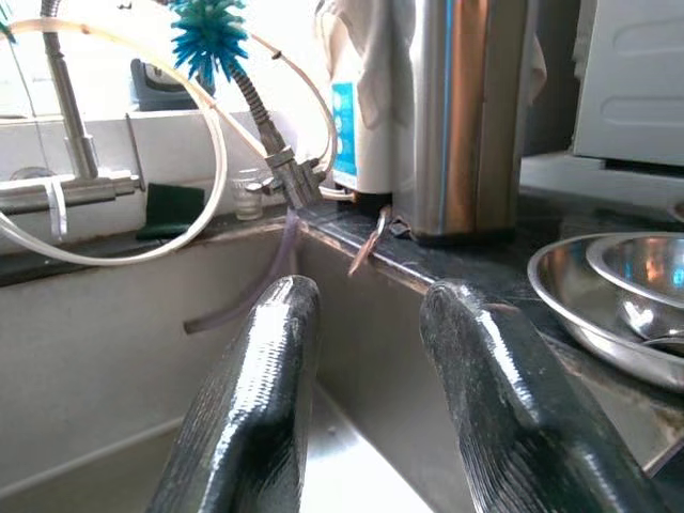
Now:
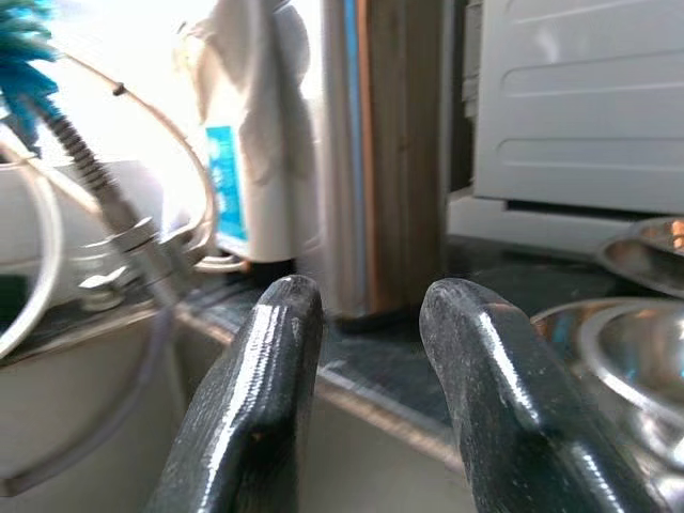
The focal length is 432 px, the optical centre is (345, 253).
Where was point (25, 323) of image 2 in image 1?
[204, 219]
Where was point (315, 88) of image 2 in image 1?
[418, 51]
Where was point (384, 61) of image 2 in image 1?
[474, 29]
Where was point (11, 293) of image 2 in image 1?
[194, 200]
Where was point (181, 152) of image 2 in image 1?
[313, 102]
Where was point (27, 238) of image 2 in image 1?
[205, 163]
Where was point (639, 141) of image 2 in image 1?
out of view
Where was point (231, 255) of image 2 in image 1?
[343, 188]
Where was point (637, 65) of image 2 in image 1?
out of view
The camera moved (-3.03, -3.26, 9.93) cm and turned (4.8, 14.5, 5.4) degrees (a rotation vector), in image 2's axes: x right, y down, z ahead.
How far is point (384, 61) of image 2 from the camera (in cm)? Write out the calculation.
Same point in image 1: (474, 29)
Lens distortion: small
With the camera's turn undone = (474, 29) rotated by (-4.8, -14.5, -5.4) degrees = (340, 75)
Shift in x = 340 − 384 = -44 px
Pixels from centre = 340 − 345 = -5 px
Depth = (focal length × move right − pixels from centre × move ahead) / shift = (432 × (-3.03) − (-5) × 9.93) / (-44) = (-1308.96 − (-49.65)) / (-44) = -1259.31 / (-44) = 28.6 cm
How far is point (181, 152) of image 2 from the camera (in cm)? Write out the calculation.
Same point in image 1: (313, 102)
Lens distortion: small
With the camera's turn undone = (313, 102) rotated by (-4.8, -14.5, -5.4) degrees = (188, 143)
Shift in y = 143 − 152 = -9 px, too small to triangulate
Depth by eye ≈ 33.2 cm
